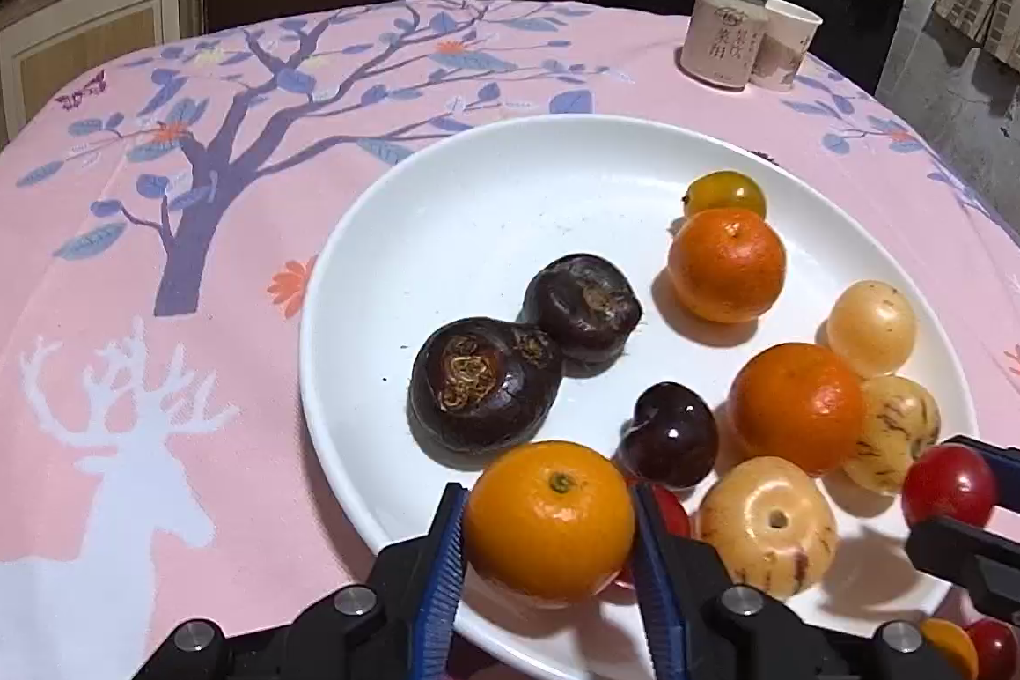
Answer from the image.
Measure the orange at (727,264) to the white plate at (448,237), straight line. 11.0 cm
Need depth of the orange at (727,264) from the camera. 18.6 cm
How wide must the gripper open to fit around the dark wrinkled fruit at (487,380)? 4.2 cm
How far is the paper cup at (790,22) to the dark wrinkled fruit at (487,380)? 44.8 cm
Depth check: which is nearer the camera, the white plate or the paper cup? the white plate
